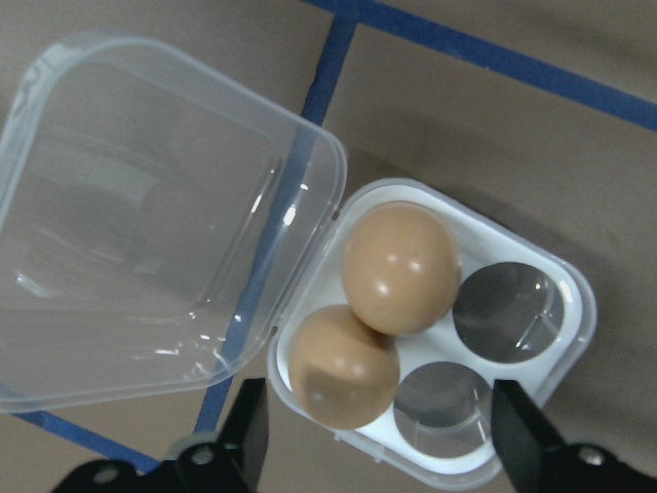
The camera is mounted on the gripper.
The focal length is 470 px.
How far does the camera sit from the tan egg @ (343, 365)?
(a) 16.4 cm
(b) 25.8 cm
a
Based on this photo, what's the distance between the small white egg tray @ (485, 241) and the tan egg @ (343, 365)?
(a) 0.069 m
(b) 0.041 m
a
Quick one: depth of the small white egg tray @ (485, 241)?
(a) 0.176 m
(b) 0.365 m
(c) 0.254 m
a
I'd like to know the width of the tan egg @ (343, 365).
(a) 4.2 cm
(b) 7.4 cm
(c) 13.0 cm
a
